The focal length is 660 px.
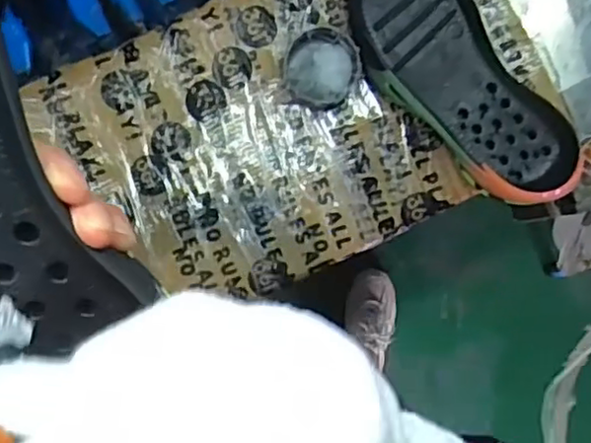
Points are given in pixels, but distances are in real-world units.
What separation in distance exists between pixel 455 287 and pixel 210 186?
84.7 centimetres

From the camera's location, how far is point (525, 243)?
1.273m

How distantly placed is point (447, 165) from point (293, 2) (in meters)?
0.187

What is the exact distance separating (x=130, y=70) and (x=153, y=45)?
2.8cm

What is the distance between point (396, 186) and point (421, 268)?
0.759 meters

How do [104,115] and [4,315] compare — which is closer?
[4,315]

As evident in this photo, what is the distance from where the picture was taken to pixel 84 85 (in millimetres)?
547

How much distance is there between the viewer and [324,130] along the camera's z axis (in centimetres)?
56.8

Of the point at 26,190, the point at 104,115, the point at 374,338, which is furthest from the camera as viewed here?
the point at 374,338

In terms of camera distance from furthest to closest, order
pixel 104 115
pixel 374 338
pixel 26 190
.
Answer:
1. pixel 374 338
2. pixel 104 115
3. pixel 26 190

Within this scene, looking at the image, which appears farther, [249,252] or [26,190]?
[249,252]

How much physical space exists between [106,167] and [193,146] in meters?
0.075

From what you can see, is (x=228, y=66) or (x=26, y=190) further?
(x=228, y=66)

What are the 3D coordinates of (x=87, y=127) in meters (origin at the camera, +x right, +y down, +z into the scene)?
(-0.174, -0.077, 0.548)

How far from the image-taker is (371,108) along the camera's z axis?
0.569 metres

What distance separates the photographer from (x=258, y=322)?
19.0 cm

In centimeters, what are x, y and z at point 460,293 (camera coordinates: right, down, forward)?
(32.0, 14.2, 129.3)

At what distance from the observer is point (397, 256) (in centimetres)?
130.7

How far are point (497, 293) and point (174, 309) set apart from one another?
117.9 centimetres

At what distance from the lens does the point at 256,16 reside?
56.1 cm

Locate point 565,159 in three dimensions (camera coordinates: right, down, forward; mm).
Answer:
(215, -48, 544)

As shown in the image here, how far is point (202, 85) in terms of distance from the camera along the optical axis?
55.8cm

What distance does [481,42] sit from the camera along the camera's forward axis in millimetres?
563
